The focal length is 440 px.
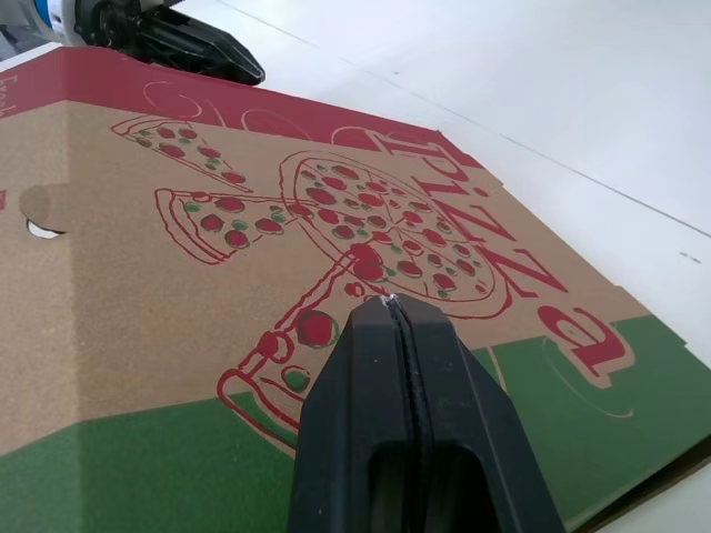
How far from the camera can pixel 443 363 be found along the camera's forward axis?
6.8 centimetres

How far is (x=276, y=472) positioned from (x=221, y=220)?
0.231 ft

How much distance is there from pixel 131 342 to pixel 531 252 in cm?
16.5

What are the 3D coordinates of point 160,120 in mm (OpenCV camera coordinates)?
(-67, -51, 148)

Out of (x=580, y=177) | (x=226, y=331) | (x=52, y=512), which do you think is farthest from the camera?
(x=580, y=177)

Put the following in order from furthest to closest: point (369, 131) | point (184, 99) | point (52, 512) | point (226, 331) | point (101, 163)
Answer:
point (369, 131) > point (184, 99) > point (101, 163) > point (226, 331) > point (52, 512)

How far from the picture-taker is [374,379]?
0.213ft

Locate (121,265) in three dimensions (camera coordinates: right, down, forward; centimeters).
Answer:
(-5.2, 0.0, 9.5)

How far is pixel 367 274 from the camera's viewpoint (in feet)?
0.42

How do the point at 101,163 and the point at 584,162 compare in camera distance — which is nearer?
the point at 101,163

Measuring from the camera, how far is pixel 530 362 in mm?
126

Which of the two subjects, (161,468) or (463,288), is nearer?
(161,468)

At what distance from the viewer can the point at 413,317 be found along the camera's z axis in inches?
3.11

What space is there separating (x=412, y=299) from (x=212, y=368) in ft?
0.14

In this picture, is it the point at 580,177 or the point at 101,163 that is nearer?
the point at 101,163

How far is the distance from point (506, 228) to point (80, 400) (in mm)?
179

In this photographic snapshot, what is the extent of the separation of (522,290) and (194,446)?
0.404ft

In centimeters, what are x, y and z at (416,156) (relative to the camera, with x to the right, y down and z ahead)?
(3.1, -5.9, 23.0)

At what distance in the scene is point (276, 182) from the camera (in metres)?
0.15

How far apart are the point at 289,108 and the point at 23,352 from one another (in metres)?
0.16

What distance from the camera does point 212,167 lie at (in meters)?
0.14

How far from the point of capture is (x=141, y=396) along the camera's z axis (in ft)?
0.25

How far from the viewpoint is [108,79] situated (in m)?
0.15
